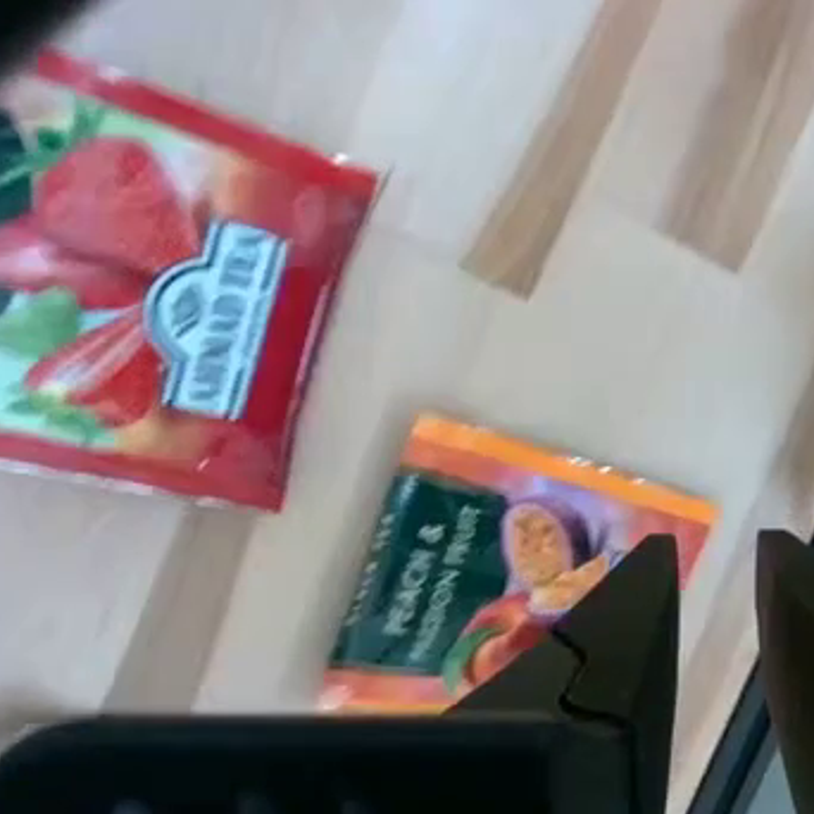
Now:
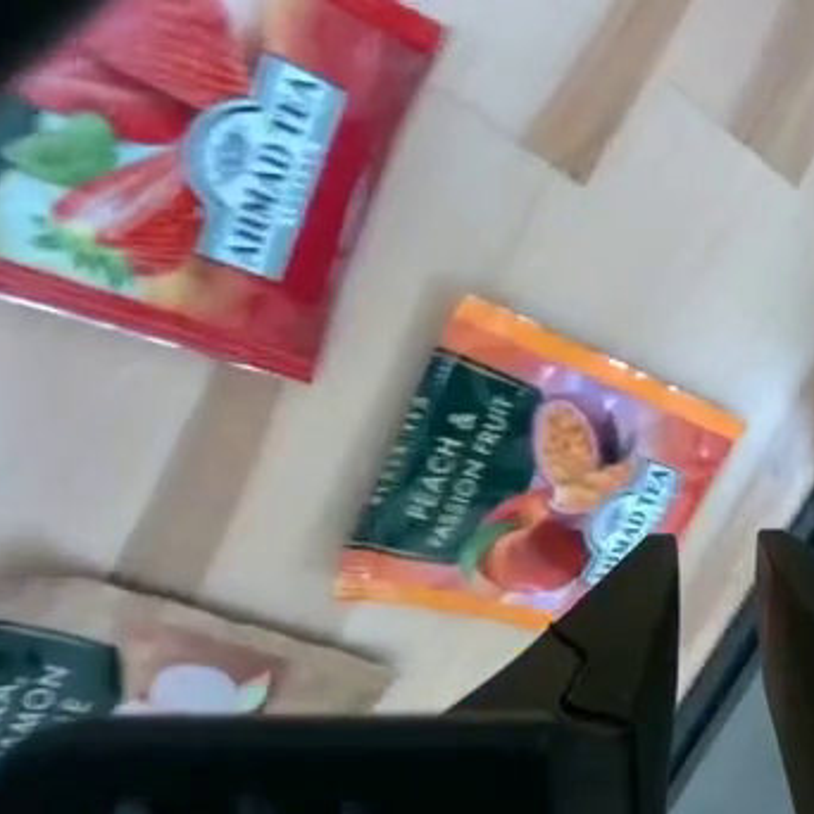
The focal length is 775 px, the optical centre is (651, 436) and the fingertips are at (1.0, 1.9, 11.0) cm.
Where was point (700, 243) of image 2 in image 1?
[650, 340]
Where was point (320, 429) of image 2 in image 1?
[292, 557]
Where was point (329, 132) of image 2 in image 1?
[276, 279]
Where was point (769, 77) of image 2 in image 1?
[696, 177]
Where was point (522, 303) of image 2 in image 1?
[479, 416]
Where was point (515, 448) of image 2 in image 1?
[487, 555]
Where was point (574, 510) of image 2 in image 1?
[552, 610]
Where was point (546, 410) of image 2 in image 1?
[513, 515]
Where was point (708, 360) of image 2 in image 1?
[673, 451]
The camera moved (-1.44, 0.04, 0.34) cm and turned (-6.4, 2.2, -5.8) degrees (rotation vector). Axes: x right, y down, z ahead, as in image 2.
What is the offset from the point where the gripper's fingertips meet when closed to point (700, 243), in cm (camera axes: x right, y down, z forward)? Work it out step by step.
Match in image 1: (650, 340)
Lens distortion: small
Corrected for the turn = (650, 340) rotated by (6.4, -2.2, 5.8) degrees = (634, 249)
Shift in x = 634 - 700 = -66 px
Pixels from centre = 634 - 651 = -17 px
Depth = (focal length * move right - pixels from centre * move ahead) / shift = (775 * (-1.44) - (-17) * 0.34) / (-66) = (-1116 - (-5.78)) / (-66) = -1110.22 / (-66) = 16.8 cm
Right of the camera = (x - centre x) * depth / focal length = (700 - 651) * 16.8 / 775 = 1.1 cm
Down from the camera = (y - centre y) * depth / focal length = (243 - 436) * 16.8 / 775 = -4.2 cm
From the fingertips = (right, down, depth) - fingertips = (1.1, -4.2, 16.8) - (1.0, 1.9, 11.0) = (0.1, -6.1, 5.8) cm
Between the fingers? no
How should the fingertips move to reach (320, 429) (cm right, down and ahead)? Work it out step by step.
Match in image 1: (292, 557)
Lens distortion: small
Corrected for the turn = (292, 557) rotated by (6.4, -2.2, 5.8) degrees = (252, 432)
Shift in x = 252 - 320 = -68 px
Pixels from centre = 252 - 651 = -399 px
Depth = (focal length * move right - pixels from centre * move ahead) / shift = (775 * (-1.44) - (-399) * 0.34) / (-68) = (-1116 - (-135.66)) / (-68) = -980.34 / (-68) = 14.4 cm
Right of the camera = (x - centre x) * depth / focal length = (320 - 651) * 14.4 / 775 = -6.2 cm
Down from the camera = (y - centre y) * depth / focal length = (429 - 436) * 14.4 / 775 = -0.1 cm
From the fingertips = (right, down, depth) - fingertips = (-6.2, -0.1, 14.4) - (1.0, 1.9, 11.0) = (-7.2, -2.0, 3.4) cm
Between the fingers? no
